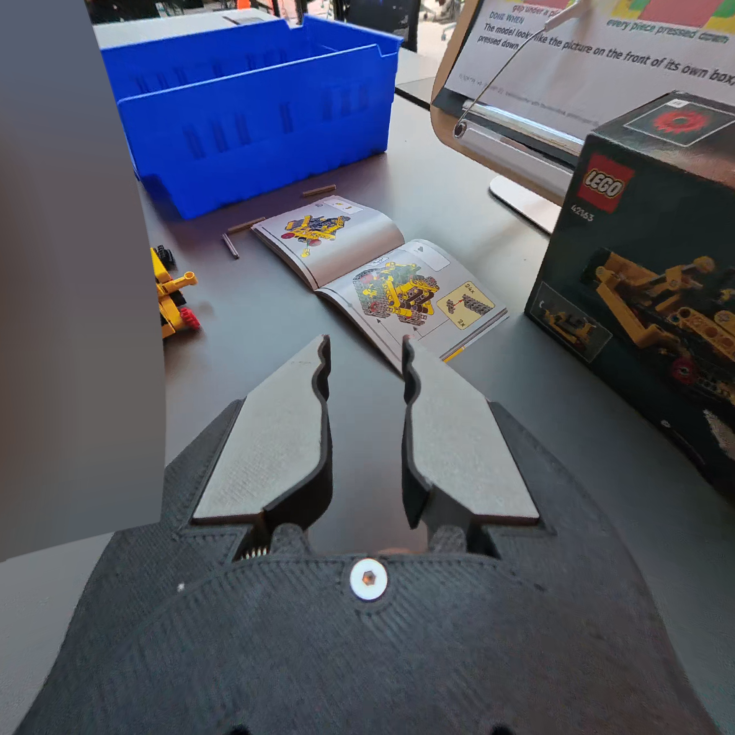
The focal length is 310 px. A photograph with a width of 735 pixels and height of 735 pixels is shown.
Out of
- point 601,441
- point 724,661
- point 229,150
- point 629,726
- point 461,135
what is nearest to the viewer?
point 629,726

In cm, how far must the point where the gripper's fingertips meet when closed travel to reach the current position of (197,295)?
18.5

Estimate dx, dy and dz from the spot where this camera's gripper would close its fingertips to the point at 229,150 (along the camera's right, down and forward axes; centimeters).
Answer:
(-13.4, -19.7, 14.7)

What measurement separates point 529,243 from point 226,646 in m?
0.330

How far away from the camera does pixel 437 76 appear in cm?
28.4

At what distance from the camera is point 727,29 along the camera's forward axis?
156mm

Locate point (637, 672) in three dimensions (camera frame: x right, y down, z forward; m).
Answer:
(0.038, 0.043, 0.044)

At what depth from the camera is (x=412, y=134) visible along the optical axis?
43.3 centimetres

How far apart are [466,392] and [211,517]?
0.248 feet

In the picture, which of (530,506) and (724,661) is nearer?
(530,506)

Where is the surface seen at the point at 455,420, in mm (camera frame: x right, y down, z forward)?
(25, 15, 87)

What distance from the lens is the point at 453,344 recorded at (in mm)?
217

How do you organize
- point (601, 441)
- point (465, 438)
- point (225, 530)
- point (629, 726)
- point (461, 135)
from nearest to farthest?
point (629, 726), point (225, 530), point (465, 438), point (601, 441), point (461, 135)

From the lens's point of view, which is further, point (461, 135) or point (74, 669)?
point (461, 135)

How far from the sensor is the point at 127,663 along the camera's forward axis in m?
0.041

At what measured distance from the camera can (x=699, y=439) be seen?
0.156 meters

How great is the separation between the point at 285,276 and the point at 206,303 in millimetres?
69

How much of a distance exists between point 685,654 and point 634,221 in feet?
0.590

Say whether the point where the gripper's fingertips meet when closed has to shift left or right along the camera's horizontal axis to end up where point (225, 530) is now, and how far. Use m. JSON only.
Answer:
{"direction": "left", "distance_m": 0.027}

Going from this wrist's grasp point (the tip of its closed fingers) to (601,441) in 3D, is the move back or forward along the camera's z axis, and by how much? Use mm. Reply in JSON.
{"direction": "forward", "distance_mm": 23}

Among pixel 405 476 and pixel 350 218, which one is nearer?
pixel 405 476

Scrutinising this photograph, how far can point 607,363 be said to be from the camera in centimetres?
18.6

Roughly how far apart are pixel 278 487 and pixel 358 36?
49.9 centimetres

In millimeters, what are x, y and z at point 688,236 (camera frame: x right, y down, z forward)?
(124, -50, 119)

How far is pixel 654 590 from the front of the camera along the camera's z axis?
0.137 m

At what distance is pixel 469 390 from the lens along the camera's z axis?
0.099m

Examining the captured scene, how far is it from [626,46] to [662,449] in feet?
0.781
